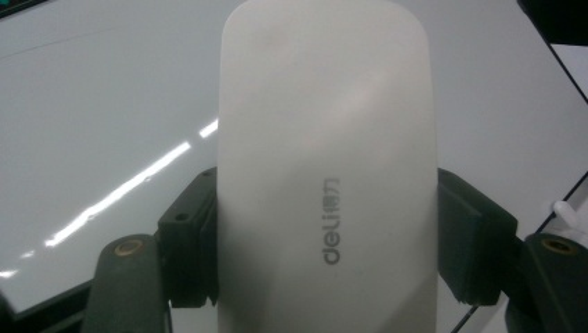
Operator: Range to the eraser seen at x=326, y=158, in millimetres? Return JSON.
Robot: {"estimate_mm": 82}
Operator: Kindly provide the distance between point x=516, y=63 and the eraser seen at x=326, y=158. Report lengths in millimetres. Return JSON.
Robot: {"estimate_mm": 254}
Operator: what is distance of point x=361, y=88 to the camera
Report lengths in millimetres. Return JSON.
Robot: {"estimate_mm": 83}
